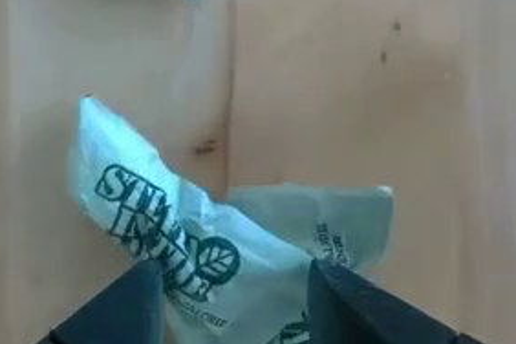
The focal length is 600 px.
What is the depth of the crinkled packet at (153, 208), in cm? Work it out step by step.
Actual span ≈ 5.0 cm
Endpoints: (79, 122), (268, 341)
Span in the image = sqrt((268 - 79)^2 + (341 - 122)^2) = 289 px
Depth = focal length * actual span / span in the image = 600 * 5.0 / 289 = 10.4 cm
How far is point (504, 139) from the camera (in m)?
0.11
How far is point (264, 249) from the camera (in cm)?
10.1
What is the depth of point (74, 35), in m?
0.12
